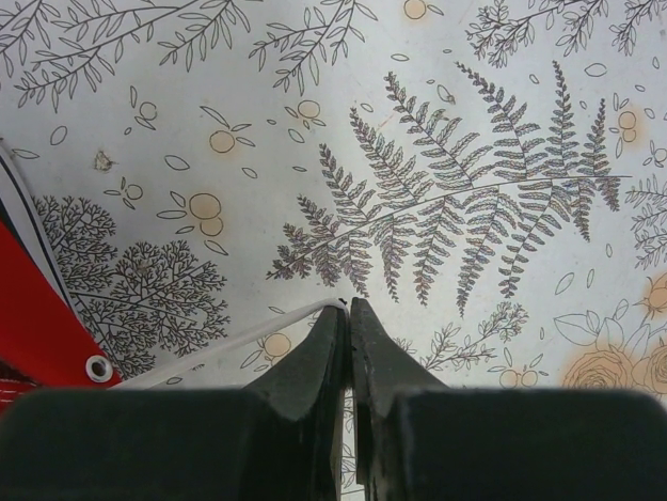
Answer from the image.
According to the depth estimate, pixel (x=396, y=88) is 18 cm from the camera.
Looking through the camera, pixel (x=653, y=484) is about 3 cm away.
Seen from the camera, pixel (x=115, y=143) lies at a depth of 16 cm.
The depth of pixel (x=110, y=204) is 17 cm.
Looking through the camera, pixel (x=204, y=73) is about 16 cm away.
